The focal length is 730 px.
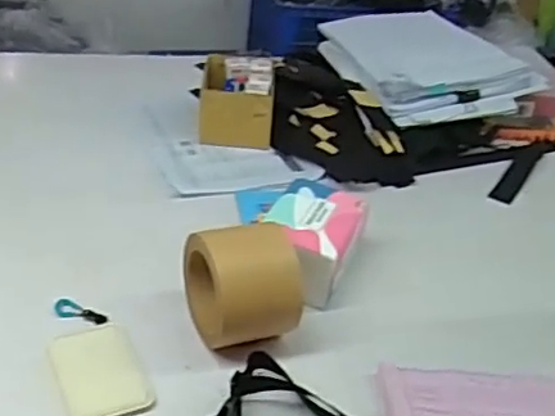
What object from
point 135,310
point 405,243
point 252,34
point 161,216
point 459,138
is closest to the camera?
point 135,310

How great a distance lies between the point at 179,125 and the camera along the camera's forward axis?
1.019 metres

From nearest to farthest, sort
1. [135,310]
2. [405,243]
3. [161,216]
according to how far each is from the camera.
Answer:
1. [135,310]
2. [161,216]
3. [405,243]

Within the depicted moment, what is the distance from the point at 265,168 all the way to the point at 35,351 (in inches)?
15.86

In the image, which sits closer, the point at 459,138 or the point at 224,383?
the point at 224,383

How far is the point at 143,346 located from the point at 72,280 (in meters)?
0.119

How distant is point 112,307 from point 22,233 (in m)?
0.165

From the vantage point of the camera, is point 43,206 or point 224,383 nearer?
point 224,383

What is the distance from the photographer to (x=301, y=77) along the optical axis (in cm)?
119.2

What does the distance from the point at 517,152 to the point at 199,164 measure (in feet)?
1.499

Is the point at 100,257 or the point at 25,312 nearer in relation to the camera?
the point at 25,312

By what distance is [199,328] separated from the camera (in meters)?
0.677

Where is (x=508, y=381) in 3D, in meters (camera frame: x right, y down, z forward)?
(0.198, 0.150, 0.662)

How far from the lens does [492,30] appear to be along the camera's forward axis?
7.386 ft

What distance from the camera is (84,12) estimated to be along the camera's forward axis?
207.4 cm

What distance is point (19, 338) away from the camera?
65.1 cm

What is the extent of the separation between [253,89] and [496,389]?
19.22 inches

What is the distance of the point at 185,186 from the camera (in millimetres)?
881

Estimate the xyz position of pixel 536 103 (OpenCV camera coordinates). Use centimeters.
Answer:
(36.5, -14.9, 107.1)

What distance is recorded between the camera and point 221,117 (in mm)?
944

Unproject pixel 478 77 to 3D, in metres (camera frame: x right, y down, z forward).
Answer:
(0.272, -0.178, 1.017)

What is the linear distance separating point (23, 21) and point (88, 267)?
1.396 m

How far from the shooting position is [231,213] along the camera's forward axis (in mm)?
851
